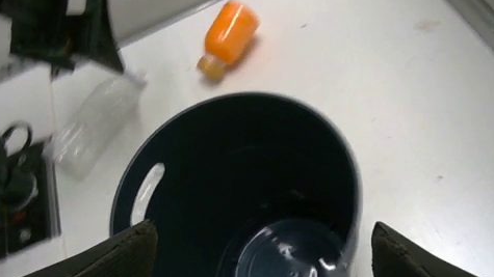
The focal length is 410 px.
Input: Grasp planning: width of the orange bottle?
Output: 6.4 cm
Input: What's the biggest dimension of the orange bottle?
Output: 12.4 cm
